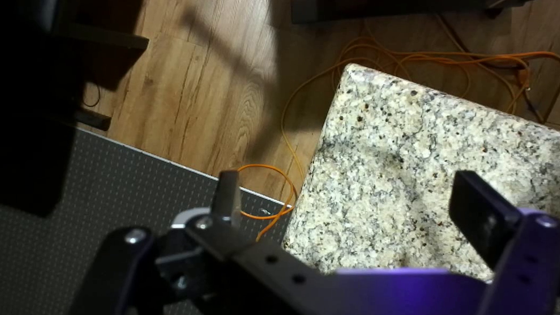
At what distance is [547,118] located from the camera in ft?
3.942

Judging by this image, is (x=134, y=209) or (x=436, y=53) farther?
(x=134, y=209)

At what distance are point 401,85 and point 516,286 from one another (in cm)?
40.6

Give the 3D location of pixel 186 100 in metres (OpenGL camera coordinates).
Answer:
(-0.341, 0.207, -1.415)

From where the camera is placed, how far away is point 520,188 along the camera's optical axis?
0.464 meters

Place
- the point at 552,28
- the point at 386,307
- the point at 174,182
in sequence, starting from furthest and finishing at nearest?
1. the point at 174,182
2. the point at 552,28
3. the point at 386,307

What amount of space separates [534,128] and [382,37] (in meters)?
0.898

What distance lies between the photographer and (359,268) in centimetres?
51.0

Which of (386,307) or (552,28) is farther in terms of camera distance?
(552,28)

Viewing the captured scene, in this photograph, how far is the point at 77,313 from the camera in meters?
0.081

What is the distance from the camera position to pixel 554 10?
1.189 m

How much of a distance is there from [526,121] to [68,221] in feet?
5.294

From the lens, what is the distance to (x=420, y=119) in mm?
465

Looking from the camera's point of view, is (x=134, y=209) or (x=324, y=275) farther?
(x=134, y=209)

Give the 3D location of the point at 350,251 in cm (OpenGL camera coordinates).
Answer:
(9.1, -12.0, -50.8)

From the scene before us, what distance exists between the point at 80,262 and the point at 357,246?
57.19 inches

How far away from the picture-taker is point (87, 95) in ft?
4.802

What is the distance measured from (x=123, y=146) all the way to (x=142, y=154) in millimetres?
84

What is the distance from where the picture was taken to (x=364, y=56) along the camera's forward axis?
50.90 inches

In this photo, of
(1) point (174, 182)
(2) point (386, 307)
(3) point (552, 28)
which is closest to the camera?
(2) point (386, 307)

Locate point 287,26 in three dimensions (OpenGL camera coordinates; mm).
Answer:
(24, 442, -1313)

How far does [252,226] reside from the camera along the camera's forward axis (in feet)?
4.798

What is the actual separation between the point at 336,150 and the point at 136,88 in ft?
3.771
